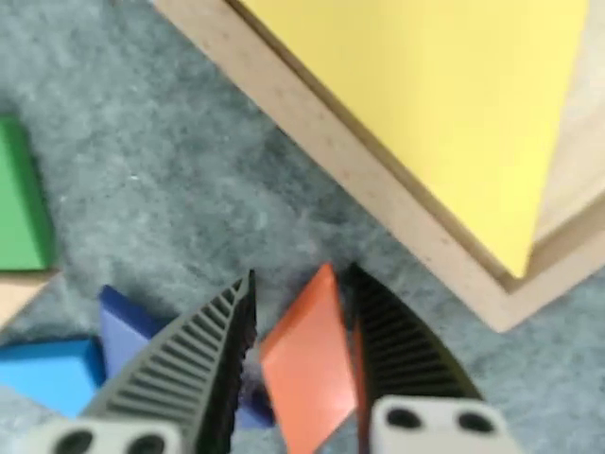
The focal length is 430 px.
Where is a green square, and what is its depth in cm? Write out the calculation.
Location: (25, 231)
Opposite edges: (26, 137), (26, 270)
Size in the image = 270 − 137 = 133 px
True size ≈ 3.1 cm
Depth = focal length × true size / size in the image = 430 × 3.1 / 133 = 10.0 cm
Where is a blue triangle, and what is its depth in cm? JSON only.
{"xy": [60, 375], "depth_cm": 11.7}
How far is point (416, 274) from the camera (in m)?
0.113
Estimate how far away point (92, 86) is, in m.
0.090
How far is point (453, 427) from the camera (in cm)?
7.1
